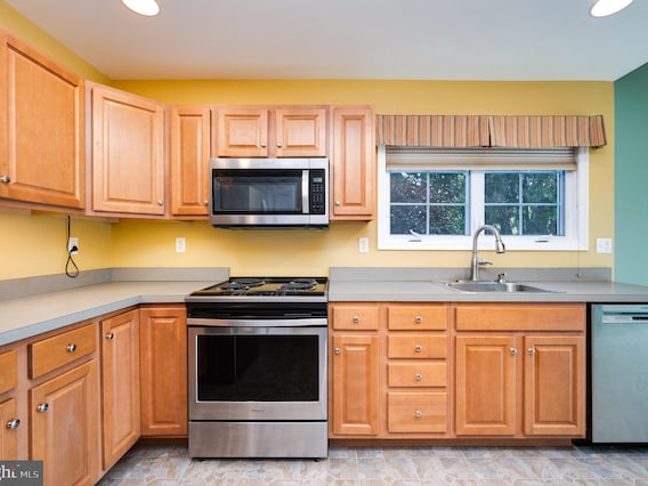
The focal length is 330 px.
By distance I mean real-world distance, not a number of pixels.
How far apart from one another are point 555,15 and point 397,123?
1.00 meters

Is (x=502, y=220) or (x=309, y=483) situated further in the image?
(x=502, y=220)

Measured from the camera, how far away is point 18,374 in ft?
3.94

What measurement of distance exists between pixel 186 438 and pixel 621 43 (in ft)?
11.6

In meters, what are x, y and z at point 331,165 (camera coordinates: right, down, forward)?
(0.05, -0.50, 2.16)

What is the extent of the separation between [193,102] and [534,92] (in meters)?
2.51

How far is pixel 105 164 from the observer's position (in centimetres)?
193

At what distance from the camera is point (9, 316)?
1.37 m

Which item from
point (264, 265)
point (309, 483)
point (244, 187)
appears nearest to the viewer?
point (309, 483)

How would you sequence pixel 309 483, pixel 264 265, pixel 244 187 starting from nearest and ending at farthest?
pixel 309 483
pixel 244 187
pixel 264 265

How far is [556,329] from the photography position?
6.11 ft

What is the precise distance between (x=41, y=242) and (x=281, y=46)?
5.97 feet

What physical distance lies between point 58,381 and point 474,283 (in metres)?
2.35

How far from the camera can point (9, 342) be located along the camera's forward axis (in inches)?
45.9

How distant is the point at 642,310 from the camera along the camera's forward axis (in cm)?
182

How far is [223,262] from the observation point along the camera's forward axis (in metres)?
2.51

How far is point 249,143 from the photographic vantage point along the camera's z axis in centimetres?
217

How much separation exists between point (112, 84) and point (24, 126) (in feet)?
4.05

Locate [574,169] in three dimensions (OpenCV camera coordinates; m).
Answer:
(1.86, -0.55, 2.45)

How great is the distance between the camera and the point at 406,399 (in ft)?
6.27

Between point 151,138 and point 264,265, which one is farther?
point 264,265

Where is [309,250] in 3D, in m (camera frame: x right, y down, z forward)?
(-0.10, 0.06, 2.50)

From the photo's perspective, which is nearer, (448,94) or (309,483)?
(309,483)
